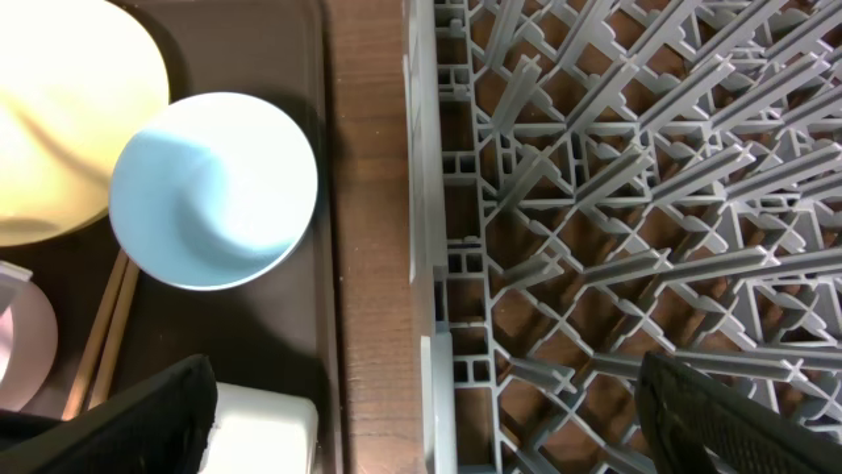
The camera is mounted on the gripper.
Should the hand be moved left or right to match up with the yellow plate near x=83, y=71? Left
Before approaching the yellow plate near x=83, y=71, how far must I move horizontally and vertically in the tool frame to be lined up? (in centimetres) 24.1 centimeters to the left, 5.2 centimeters up
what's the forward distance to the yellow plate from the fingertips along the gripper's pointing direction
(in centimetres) 25.0 centimeters
